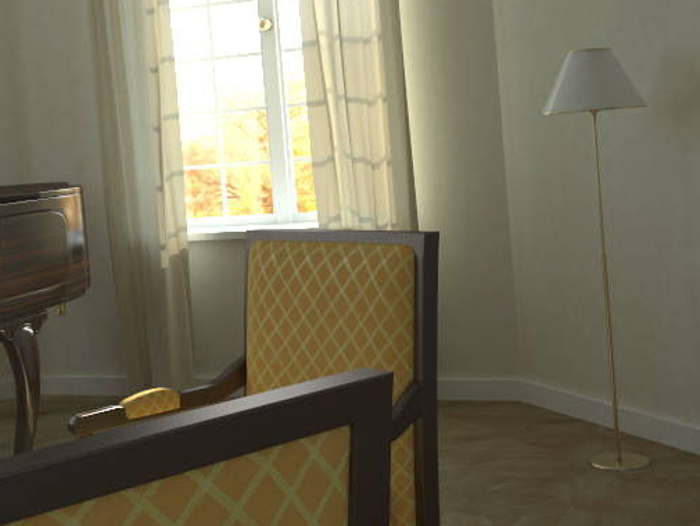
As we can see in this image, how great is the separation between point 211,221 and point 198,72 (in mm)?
812

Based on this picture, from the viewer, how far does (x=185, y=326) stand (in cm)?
624

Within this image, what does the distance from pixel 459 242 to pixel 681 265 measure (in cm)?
133

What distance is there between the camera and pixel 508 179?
5796 millimetres

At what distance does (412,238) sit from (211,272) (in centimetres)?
371

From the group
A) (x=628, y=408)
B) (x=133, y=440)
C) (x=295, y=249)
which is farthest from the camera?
(x=628, y=408)

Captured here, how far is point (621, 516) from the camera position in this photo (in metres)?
4.17

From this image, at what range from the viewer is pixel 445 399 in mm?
6023

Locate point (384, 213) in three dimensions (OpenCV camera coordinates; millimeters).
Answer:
(160, -236, 5809)

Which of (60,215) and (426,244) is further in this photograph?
(60,215)

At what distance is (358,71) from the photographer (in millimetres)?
5774

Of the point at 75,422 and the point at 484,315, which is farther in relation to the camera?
the point at 484,315

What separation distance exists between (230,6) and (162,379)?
200 cm

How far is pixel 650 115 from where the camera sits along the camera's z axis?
4.85 meters

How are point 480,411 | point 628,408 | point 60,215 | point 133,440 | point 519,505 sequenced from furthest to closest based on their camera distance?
point 480,411 → point 628,408 → point 60,215 → point 519,505 → point 133,440

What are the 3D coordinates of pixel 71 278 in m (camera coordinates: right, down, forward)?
(-1.13, 0.06, 4.92)

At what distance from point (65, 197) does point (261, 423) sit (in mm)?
3951

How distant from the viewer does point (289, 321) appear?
303 centimetres

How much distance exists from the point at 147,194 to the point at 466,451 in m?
2.13

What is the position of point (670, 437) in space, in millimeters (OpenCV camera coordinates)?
(1237, 672, 4981)

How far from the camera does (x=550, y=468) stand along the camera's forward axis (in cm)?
478

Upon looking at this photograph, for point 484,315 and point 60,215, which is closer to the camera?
point 60,215

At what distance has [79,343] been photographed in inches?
263
